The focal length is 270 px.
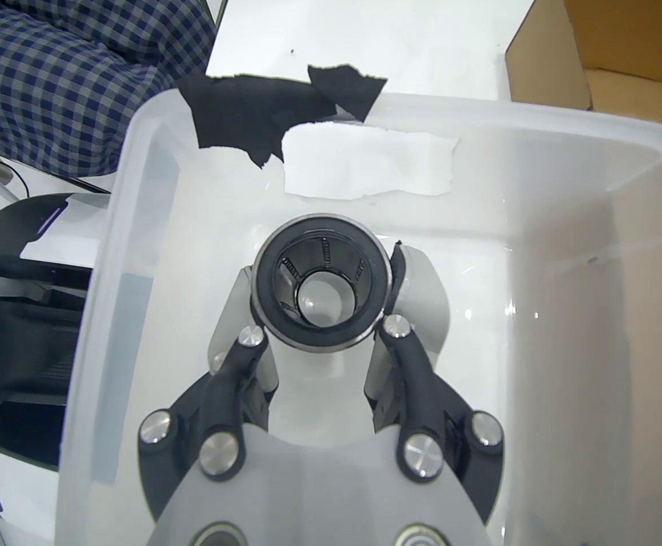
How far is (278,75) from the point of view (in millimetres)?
208

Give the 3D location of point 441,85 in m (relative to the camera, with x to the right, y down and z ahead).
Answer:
(0.084, -0.143, 0.198)

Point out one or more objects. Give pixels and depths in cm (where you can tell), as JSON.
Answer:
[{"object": "clear plastic bin", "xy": [547, 296]}, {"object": "black ring-shaped sleeve", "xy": [321, 341]}, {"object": "white label", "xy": [372, 161], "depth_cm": 11.0}]

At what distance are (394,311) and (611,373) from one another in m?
0.094

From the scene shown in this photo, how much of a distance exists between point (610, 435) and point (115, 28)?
61.9 cm

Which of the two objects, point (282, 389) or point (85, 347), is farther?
point (282, 389)

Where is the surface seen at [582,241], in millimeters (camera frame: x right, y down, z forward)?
(118, -15, 119)

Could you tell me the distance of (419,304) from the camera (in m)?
0.100

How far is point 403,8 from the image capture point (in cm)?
21.3

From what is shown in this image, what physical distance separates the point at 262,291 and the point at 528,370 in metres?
0.154

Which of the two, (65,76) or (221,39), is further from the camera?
(65,76)

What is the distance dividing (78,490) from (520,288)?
21.4 cm

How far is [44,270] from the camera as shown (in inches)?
17.34

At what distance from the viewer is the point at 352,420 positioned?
0.160 meters

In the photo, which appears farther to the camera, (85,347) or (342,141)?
(342,141)

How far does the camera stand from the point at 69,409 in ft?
0.238

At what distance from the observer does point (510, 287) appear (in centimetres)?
16.6

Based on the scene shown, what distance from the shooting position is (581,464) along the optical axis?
0.353 feet
